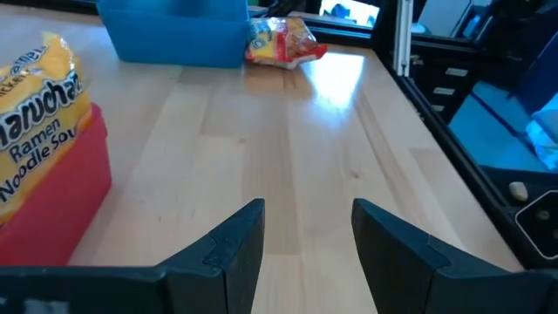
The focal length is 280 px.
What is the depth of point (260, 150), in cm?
29.1
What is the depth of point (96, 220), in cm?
20.8
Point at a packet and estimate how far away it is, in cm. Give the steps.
Pixel: (283, 46)
Opposite edges: (252, 38), (326, 47)
Size in pixels = √((326 − 252)² + (47 − 38)²) = 75 px
True size ≈ 11.0 cm
Depth = focal length × true size / size in pixels = 280 × 11.0 / 75 = 41.1 cm
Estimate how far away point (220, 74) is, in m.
0.394
